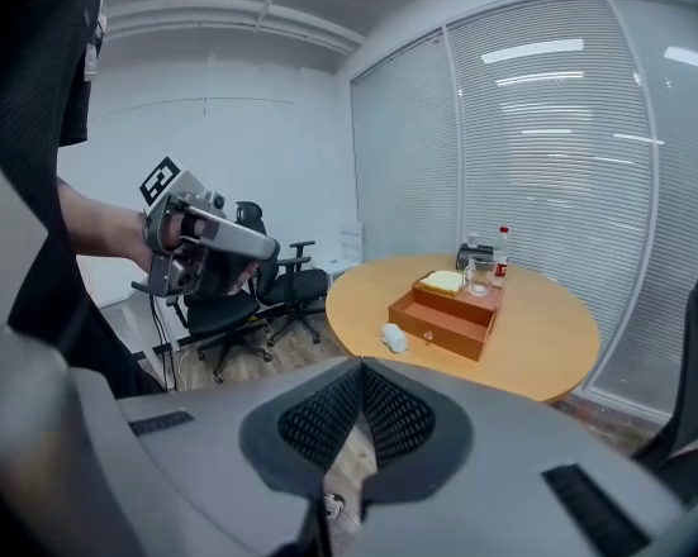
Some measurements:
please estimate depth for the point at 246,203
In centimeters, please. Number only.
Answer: 132.3
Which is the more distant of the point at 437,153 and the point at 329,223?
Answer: point at 329,223
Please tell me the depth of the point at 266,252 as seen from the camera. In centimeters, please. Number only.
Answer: 18.3
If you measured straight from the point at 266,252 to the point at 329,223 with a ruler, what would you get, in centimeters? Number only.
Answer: 193.6
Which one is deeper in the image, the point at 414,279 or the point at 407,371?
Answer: point at 414,279
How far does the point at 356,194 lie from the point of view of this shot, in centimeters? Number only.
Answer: 190.1
